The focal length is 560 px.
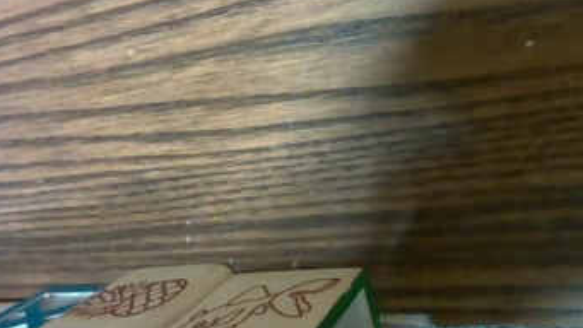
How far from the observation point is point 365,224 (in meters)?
0.104

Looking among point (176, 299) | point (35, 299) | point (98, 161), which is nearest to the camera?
point (176, 299)

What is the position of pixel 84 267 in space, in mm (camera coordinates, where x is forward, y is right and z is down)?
(144, -49, 25)

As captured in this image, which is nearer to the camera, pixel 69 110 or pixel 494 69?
pixel 494 69

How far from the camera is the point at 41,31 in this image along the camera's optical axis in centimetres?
12.7

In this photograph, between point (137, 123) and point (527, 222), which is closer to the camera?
point (527, 222)

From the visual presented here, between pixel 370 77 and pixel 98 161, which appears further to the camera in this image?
pixel 98 161

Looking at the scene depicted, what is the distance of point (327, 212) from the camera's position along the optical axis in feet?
0.350

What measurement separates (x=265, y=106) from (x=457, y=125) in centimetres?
3.6

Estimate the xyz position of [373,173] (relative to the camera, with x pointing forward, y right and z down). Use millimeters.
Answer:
(100, 15, 2)

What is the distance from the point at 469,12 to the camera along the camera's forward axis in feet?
0.276

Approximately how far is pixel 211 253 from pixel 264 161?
2.7cm

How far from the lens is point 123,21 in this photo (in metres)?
0.116

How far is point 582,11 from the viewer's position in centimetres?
7.6

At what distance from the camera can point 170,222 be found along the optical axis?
12.7cm

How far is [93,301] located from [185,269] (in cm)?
1.9

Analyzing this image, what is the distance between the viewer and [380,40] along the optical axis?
3.63 inches

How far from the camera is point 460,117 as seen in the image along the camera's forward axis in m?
0.089

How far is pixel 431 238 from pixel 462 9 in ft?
0.132

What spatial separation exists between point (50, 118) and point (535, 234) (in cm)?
10.7

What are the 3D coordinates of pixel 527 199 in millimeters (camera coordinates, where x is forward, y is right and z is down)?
(88, 39, 6)

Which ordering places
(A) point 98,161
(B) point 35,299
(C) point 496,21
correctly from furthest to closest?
(B) point 35,299 → (A) point 98,161 → (C) point 496,21

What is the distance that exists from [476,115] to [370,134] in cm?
1.9
